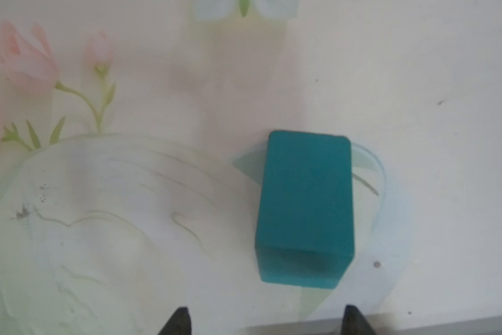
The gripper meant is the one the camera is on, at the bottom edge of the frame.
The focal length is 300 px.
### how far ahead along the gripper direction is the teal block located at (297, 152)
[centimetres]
The teal block located at (297, 152) is 3.6 centimetres ahead.

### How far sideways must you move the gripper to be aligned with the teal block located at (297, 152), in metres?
Estimate: 0.010 metres right.

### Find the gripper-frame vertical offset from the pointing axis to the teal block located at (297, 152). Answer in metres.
The up/down move of the end effector in its own frame that lines it up with the teal block located at (297, 152) is 0.040 metres up.

